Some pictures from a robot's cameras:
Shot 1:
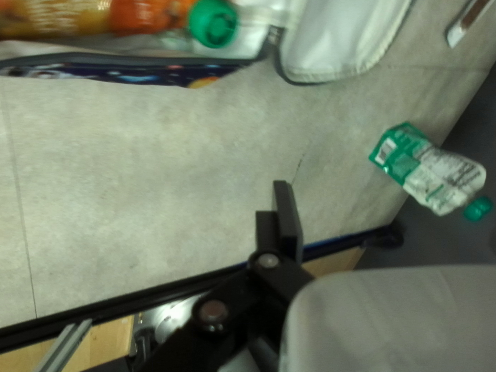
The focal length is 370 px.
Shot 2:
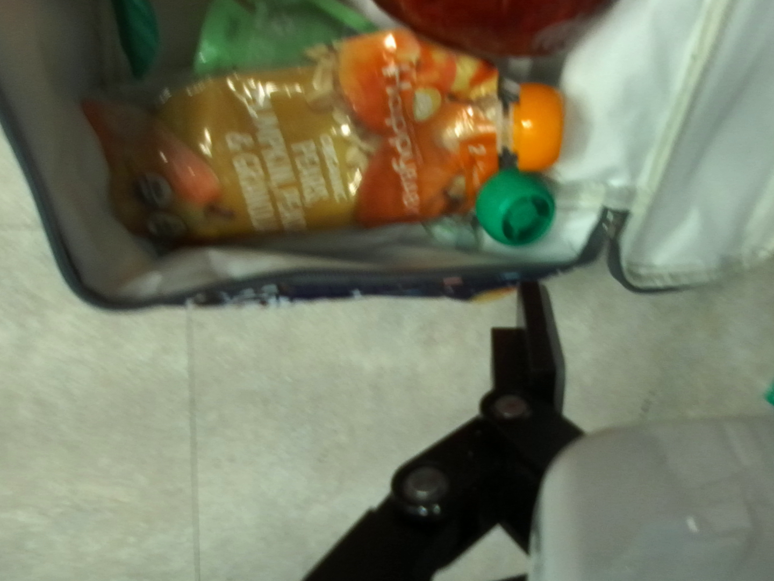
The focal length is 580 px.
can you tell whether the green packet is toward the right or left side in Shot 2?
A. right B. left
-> B. left
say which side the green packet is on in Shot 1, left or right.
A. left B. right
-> B. right
